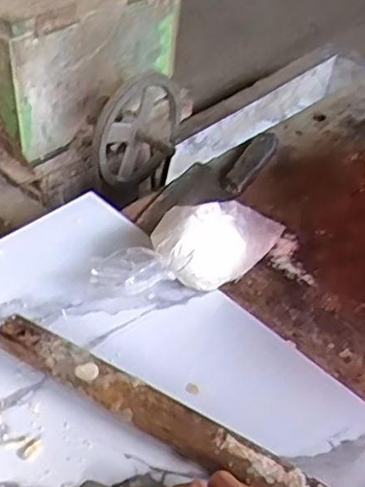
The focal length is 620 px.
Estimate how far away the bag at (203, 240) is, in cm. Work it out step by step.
Edge pixels: (124, 282), (283, 228)
True span ≈ 17.0 cm
Span in the image = sqrt((283 - 124)^2 + (282 - 228)^2) = 168 px
Distance = focal length * true span / span in the image = 620 * 17.0 / 168 = 62.7 cm
